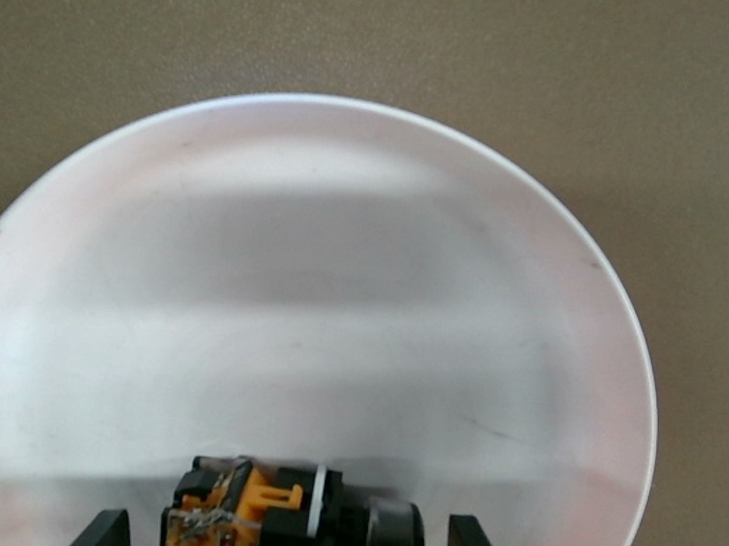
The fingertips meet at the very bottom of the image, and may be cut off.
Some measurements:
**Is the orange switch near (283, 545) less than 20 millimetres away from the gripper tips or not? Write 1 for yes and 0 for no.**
0

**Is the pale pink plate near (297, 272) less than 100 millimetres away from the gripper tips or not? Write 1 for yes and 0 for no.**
1

